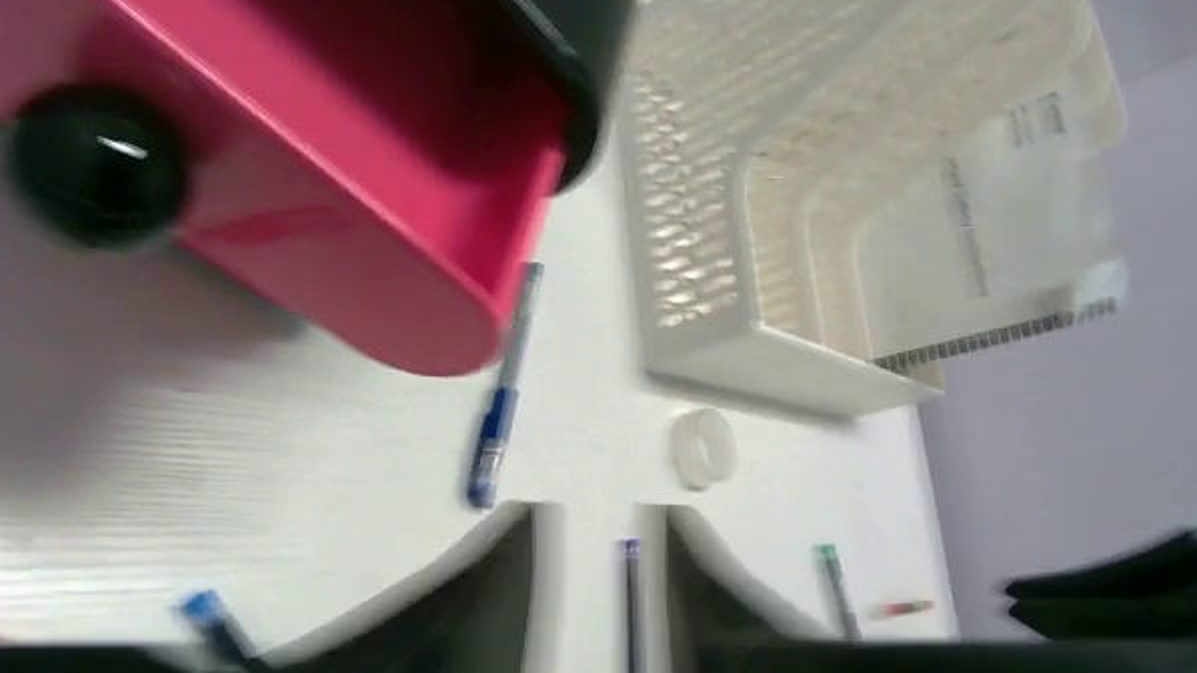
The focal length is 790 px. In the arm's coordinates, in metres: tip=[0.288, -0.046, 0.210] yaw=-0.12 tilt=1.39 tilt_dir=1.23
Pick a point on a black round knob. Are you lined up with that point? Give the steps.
Black round knob: pixel (95, 155)
Going straight down, the gripper lands at: (163, 626)
Gap right in the picture ~ -0.085 m
Gap up in the picture ~ 0.055 m
Picture right, in the arm's axes = (cos(yaw), sin(yaw)) = (cos(-0.12), sin(-0.12)) = (0.993, -0.120)
Picture up, in the arm's axes = (-sin(yaw), cos(yaw)) = (0.120, 0.993)
Move = gap right * picture right + gap up * picture up = -0.085 * (0.993, -0.120) + 0.055 * (0.120, 0.993) = (-0.078, 0.065) m
New position = tip + move = (0.288, -0.046) + (-0.078, 0.065) = (0.210, 0.019) m
Length of the move = sqrt((-0.078)**2 + 0.065**2) = 0.102 m
Lined up (within 0.02 m)? 0.102 >= 0.02, so no
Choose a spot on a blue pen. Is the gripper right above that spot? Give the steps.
Blue pen: pixel (495, 425)
Going straight down, the gripper lands at: (163, 626)
Gap right in the picture ~ 0.131 m
Gap up in the picture ~ 0.116 m
Picture right, in the arm's axes = (cos(yaw), sin(yaw)) = (cos(-0.12), sin(-0.12)) = (0.993, -0.120)
Picture up, in the arm's axes = (-sin(yaw), cos(yaw)) = (0.120, 0.993)
Move = gap right * picture right + gap up * picture up = 0.131 * (0.993, -0.120) + 0.116 * (0.120, 0.993) = (0.144, 0.099) m
New position = tip + move = (0.288, -0.046) + (0.144, 0.099) = (0.432, 0.053) m
Length of the move = sqrt(0.144**2 + 0.099**2) = 0.175 m
Lined up (within 0.02 m)? 0.175 >= 0.02, so no
